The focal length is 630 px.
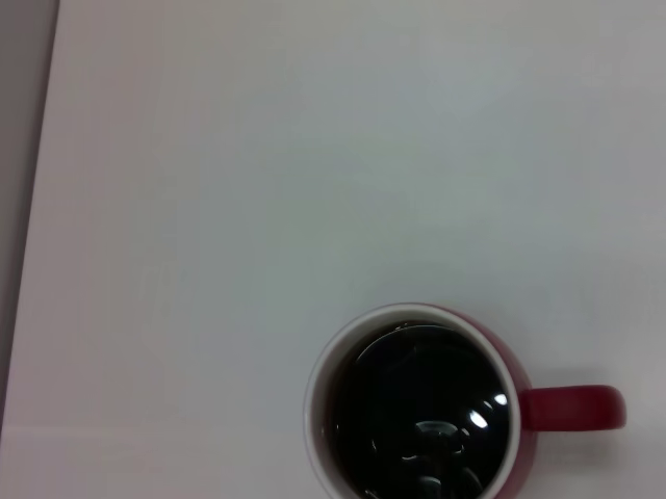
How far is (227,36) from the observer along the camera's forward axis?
395mm

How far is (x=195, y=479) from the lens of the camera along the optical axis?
33.0 centimetres

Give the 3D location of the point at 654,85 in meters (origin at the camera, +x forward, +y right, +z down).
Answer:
(0.316, 0.162, -0.082)

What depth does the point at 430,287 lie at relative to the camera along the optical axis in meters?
0.321

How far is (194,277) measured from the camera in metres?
0.359

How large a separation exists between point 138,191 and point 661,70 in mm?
292

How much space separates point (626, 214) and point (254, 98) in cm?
21.3

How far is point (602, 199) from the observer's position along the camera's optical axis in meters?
0.309

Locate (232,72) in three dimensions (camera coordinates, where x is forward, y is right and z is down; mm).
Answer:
(388, -57, -110)

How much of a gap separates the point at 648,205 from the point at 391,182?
124 millimetres

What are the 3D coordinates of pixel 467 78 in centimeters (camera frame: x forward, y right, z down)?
(34.4, 7.6, -9.4)

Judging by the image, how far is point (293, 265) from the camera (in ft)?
1.129

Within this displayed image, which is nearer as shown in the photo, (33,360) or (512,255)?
(512,255)

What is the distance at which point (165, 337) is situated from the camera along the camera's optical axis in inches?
13.97

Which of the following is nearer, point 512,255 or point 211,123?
point 512,255

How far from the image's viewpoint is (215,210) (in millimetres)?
366

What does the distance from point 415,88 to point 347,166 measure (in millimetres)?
57

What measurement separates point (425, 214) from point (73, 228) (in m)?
0.215

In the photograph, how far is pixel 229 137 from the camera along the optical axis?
0.376m

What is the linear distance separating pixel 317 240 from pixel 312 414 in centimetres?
12.9

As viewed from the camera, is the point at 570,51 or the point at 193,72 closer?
the point at 570,51
